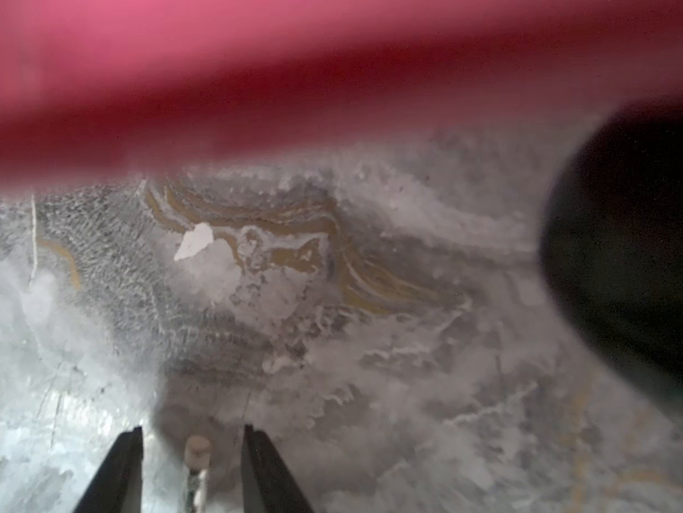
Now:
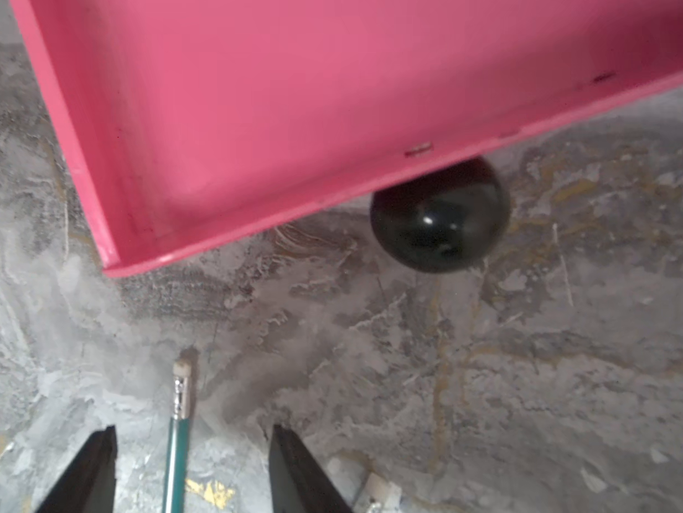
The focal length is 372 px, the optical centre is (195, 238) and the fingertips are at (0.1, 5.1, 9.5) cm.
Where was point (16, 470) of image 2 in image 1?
out of view
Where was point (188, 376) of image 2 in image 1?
[207, 466]
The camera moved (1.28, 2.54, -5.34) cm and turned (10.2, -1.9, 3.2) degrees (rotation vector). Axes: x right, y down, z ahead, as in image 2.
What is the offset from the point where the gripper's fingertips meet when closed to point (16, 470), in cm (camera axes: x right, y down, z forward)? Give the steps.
In image 1: out of view, so can't triangulate
Estimated depth: about 15.8 cm
Right of the camera: about -7.6 cm
Down from the camera: about 9.2 cm
From the fingertips = (right, down, depth) - fingertips = (-7.6, 9.2, 15.8) - (0.1, 5.1, 9.5) = (-7.7, 4.1, 6.3) cm
If I closed now, would that point be between the fingertips? no
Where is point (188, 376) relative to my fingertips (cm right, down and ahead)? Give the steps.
In image 1: (207, 466)
Lens distortion: small
With the camera's turn undone = (207, 466) rotated by (-10.2, 1.9, -3.2) degrees = (239, 569)
Parallax in y = 569 - 376 = 193 px
Pixels from centre = 569 - 238 = 331 px
Depth = (focal length * move down - pixels from centre * move ahead) / parallax = (372 * 2.54 - 331 * (-5.34)) / 193 = (944.88 - (-1767.54)) / 193 = 2712.42 / 193 = 14.1 cm
Right of the camera: about -0.3 cm
Down from the camera: about 4.9 cm
From the fingertips = (right, down, depth) - fingertips = (-0.3, 4.9, 14.1) - (0.1, 5.1, 9.5) = (-0.4, -0.2, 4.6) cm
If I closed now, would that point be between the fingertips? no
